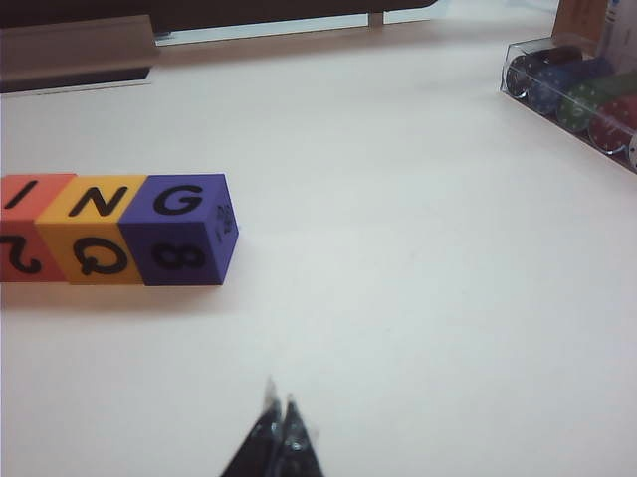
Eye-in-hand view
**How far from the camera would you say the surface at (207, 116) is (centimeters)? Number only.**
50.2

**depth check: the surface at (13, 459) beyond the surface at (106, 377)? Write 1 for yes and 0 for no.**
0

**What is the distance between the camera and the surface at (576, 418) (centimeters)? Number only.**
21.6

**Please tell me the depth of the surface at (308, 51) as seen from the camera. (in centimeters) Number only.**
64.5

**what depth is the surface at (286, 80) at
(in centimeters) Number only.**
56.8

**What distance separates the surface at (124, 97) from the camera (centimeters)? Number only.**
55.8

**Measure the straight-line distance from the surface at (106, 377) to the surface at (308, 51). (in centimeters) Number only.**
53.1

